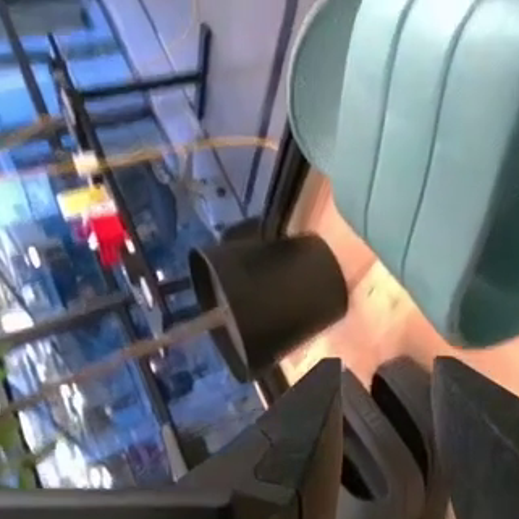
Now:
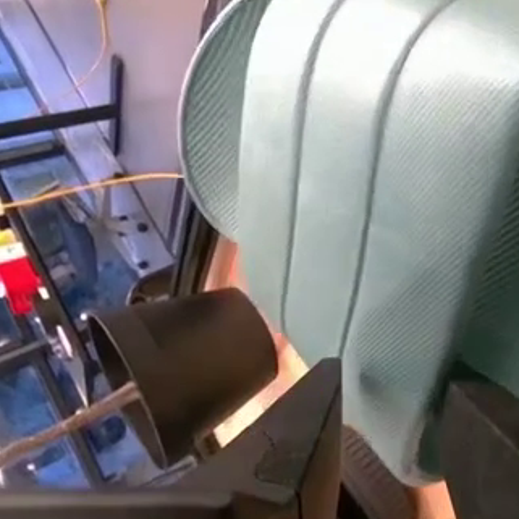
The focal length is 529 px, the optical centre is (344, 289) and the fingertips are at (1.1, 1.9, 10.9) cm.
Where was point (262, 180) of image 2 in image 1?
[358, 113]
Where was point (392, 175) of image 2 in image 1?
[451, 109]
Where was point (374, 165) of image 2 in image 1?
[440, 101]
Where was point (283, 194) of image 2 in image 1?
[373, 125]
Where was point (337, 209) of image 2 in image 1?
[411, 136]
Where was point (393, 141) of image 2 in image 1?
[453, 82]
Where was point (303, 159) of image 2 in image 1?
[389, 96]
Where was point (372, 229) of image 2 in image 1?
[436, 151]
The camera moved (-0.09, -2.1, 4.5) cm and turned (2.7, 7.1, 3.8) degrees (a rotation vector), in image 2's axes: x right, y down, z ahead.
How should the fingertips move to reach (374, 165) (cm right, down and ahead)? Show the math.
Match in image 1: (440, 101)
Lens distortion: small
Corrected for the turn = (440, 101) rotated by (-2.7, -7.1, -3.8) degrees = (361, 127)
Shift in y = 127 − 165 = -38 px
Pixels from centre = 127 − 289 = -162 px
Depth = (focal length × move down − pixels from centre × move ahead) ÷ shift = (529 × (-2.1) − (-162) × 4.5) ÷ (-38) = (-1110.9 − (-729)) ÷ (-38) = -381.9 ÷ (-38) = 10.0 cm
Right of the camera = (x − centre x) × depth ÷ focal length = (374 − 344) × 10.0 ÷ 529 = 0.6 cm
Down from the camera = (y − centre y) × depth ÷ focal length = (165 − 289) × 10.0 ÷ 529 = -2.3 cm
Offset = (right, down, depth) − fingertips = (0.6, -2.3, 10.0) − (1.1, 1.9, 10.9) = (-0.5, -4.2, -0.9) cm
If I closed now, would that point be between the fingertips? no
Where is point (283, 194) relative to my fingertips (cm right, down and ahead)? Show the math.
Match in image 1: (373, 125)
Lens distortion: small
Corrected for the turn = (373, 125) rotated by (-2.7, -7.1, -3.8) degrees = (297, 152)
Shift in y = 152 − 194 = -42 px
Pixels from centre = 152 − 289 = -137 px
Depth = (focal length × move down − pixels from centre × move ahead) ÷ shift = (529 × (-2.1) − (-137) × 4.5) ÷ (-42) = (-1110.9 − (-616.5)) ÷ (-42) = -494.4 ÷ (-42) = 11.8 cm
Right of the camera = (x − centre x) × depth ÷ focal length = (283 − 344) × 11.8 ÷ 529 = -1.4 cm
Down from the camera = (y − centre y) × depth ÷ focal length = (194 − 289) × 11.8 ÷ 529 = -2.1 cm
Offset = (right, down, depth) − fingertips = (-1.4, -2.1, 11.8) − (1.1, 1.9, 10.9) = (-2.5, -4.0, 0.9) cm
If I closed now, would that point be between the fingertips? no
